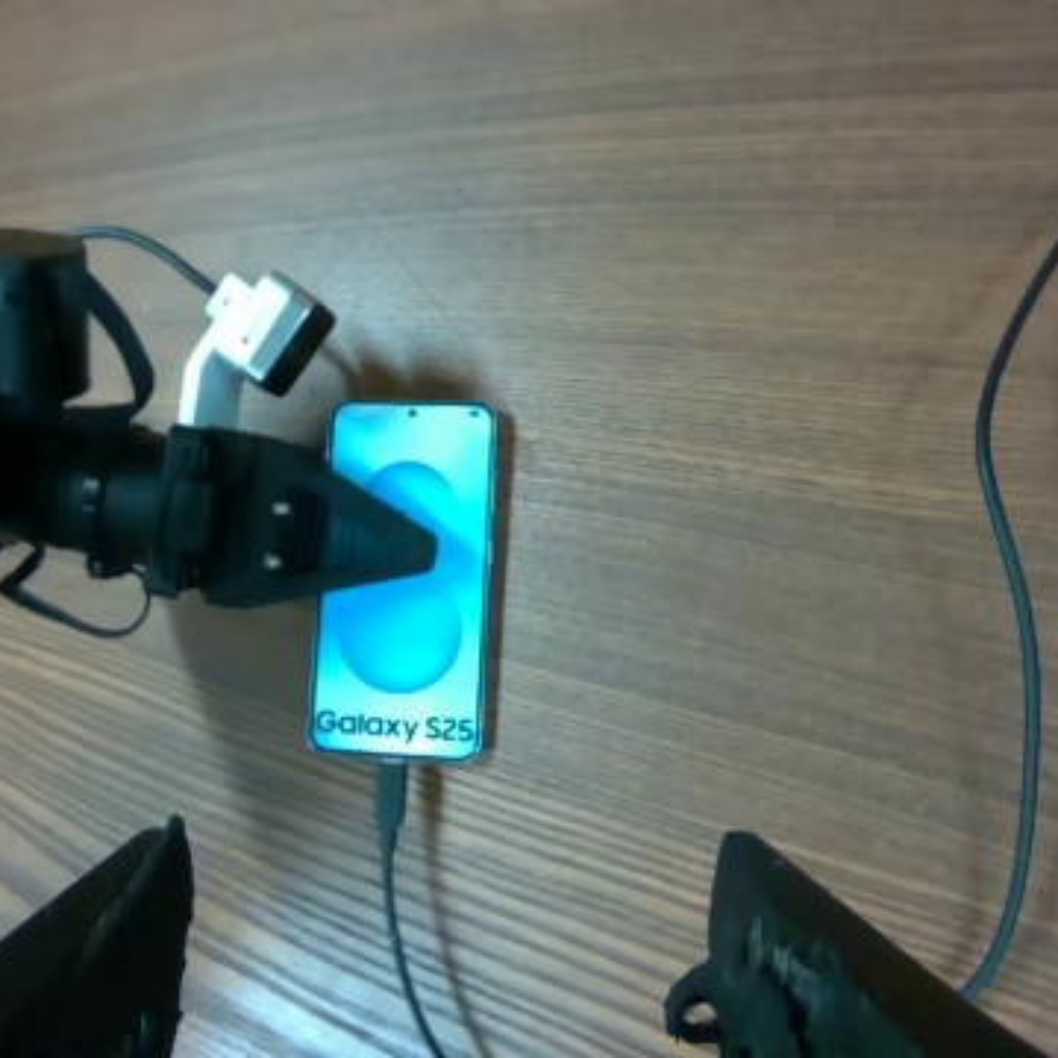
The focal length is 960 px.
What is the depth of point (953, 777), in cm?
30.3
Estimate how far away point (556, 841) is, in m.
0.361
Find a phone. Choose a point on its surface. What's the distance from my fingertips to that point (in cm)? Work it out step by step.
Where the fingertips would meet: pixel (447, 876), depth ≈ 9.5 cm
Phone: pixel (404, 630), depth ≈ 38.6 cm
Forward = object depth − fingertip depth = 38.6 − 9.5 = 29.1 cm
Right of the fingertips ≈ -1.8 cm
Down from the fingertips ≈ 0.7 cm
Total distance = √(forward² + right² + down²) = √(29.1² + (-1.8)² + 0.7²) = 29.2 cm
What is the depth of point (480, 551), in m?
0.384
